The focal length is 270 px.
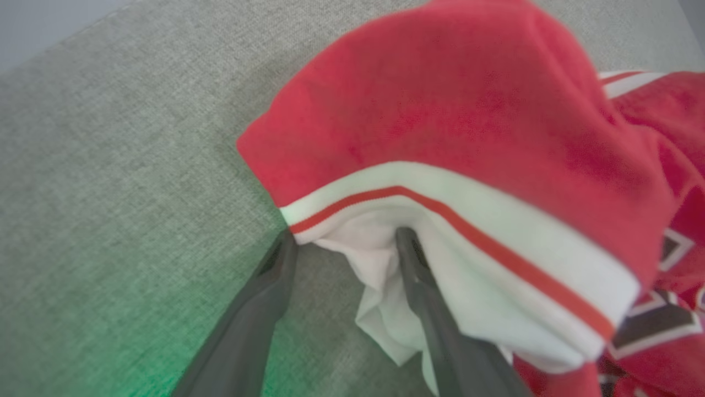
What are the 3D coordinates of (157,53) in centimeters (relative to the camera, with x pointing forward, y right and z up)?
(9.0, -6.6, 4.7)

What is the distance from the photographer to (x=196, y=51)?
0.094 meters

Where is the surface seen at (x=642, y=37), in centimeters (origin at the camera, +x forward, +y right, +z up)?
(20.9, 24.7, 13.0)

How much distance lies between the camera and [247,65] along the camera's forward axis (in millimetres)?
98

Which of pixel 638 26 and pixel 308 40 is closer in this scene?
pixel 308 40

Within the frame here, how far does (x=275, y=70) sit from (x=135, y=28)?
0.048 m

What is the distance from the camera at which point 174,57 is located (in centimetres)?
9.1

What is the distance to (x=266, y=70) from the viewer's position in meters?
0.100

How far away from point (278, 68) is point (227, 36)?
0.069 ft

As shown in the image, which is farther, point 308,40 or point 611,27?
point 611,27

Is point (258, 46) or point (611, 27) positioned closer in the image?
point (258, 46)

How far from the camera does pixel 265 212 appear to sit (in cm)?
9.4

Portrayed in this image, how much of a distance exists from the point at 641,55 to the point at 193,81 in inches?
12.42

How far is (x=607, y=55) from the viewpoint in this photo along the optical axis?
0.173 meters

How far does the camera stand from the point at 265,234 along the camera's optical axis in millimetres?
93

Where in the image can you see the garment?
(440, 121)

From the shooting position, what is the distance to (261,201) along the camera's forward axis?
9.4 cm
